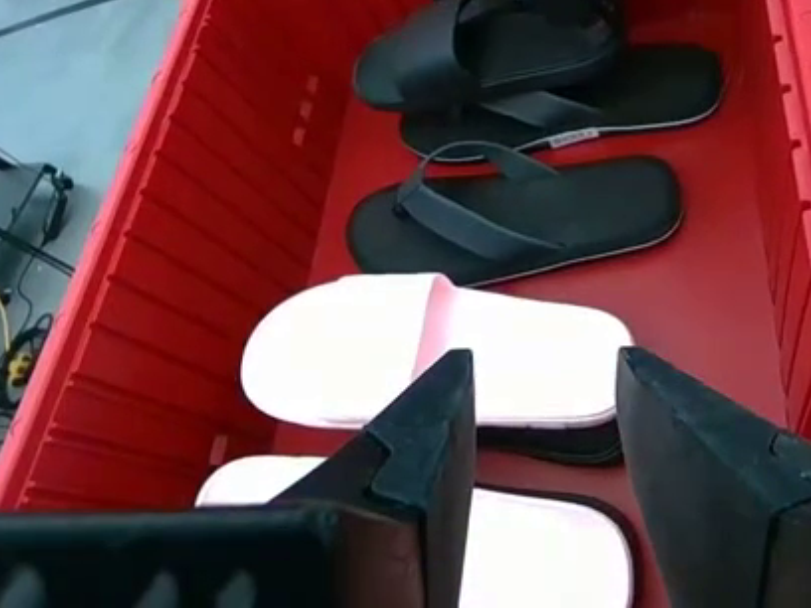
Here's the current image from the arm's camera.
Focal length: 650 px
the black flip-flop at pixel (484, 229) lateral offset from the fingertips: 14mm left
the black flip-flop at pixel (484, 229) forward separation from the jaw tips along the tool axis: 408mm
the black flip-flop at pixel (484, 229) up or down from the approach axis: down
